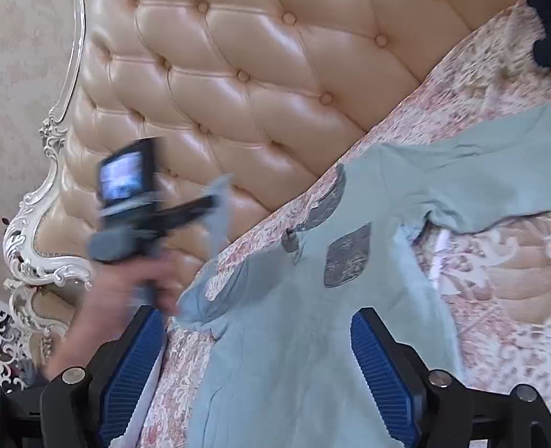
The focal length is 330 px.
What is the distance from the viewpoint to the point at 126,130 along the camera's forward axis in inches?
25.19

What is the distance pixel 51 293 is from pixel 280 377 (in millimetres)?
1539

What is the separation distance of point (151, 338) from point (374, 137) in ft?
1.386

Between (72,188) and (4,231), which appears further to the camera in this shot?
(4,231)

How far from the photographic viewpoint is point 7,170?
97.2 cm

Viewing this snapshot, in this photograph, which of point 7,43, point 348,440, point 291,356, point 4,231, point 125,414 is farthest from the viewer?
point 4,231

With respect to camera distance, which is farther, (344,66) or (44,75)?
(44,75)

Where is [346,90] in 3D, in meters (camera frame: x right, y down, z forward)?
(0.119, -0.216, 0.493)

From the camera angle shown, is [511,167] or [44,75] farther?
[44,75]

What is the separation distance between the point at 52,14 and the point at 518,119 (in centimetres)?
105.1

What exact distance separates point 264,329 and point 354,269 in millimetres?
147

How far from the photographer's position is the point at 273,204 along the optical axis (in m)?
0.655

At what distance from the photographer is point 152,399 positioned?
21.61 inches

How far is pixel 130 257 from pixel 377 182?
0.858 feet

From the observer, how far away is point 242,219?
69.0 centimetres

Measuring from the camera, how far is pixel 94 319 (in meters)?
0.230

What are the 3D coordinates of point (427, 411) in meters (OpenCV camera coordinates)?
(0.039, 0.047, 0.066)

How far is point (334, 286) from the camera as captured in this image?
1.022 feet

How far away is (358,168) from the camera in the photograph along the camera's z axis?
396 millimetres

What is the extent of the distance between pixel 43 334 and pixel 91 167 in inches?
48.48

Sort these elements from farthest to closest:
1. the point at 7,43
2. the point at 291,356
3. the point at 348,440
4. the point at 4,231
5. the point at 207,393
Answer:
the point at 4,231 → the point at 7,43 → the point at 207,393 → the point at 291,356 → the point at 348,440

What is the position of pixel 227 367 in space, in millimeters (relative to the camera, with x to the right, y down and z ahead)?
(-61, 188, 395)

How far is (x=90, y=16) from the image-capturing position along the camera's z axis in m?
0.523
